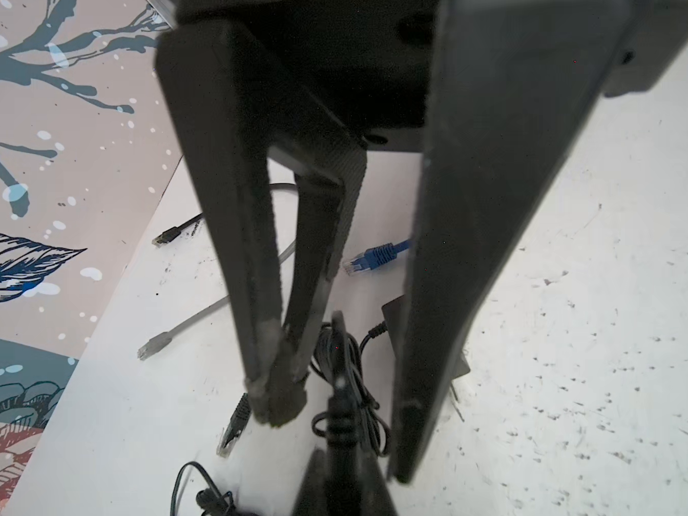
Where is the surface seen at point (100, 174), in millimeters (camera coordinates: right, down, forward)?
(-384, -122, 543)

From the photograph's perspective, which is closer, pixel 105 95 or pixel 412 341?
pixel 412 341

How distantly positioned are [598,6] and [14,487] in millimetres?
656

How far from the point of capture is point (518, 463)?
169 mm

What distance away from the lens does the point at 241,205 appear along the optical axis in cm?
6.6

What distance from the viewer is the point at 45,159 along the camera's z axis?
48.8 centimetres

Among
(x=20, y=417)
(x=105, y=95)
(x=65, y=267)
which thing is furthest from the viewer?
(x=105, y=95)

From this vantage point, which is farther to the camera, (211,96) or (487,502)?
(487,502)

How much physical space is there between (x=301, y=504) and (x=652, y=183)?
0.786 feet

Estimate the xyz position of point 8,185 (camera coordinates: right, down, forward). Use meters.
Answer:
(-0.445, -0.090, 0.454)

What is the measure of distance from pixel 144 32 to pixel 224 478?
2.266 ft

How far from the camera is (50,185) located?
49.1 centimetres

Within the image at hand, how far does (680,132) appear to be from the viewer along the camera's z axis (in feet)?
0.666

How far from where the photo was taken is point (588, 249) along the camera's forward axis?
199mm

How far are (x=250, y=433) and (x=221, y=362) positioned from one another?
0.076 meters

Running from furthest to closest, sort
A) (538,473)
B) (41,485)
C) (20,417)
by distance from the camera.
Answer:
1. (20,417)
2. (41,485)
3. (538,473)

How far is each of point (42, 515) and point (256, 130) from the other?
18.94 inches

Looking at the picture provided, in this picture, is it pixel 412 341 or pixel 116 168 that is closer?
pixel 412 341

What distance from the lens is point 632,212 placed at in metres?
0.196

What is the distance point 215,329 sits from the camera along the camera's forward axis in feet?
1.108

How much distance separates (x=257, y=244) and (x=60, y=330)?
570mm

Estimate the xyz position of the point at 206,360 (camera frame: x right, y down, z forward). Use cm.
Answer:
(-13.0, 9.0, 32.3)

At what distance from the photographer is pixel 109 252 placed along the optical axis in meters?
0.540
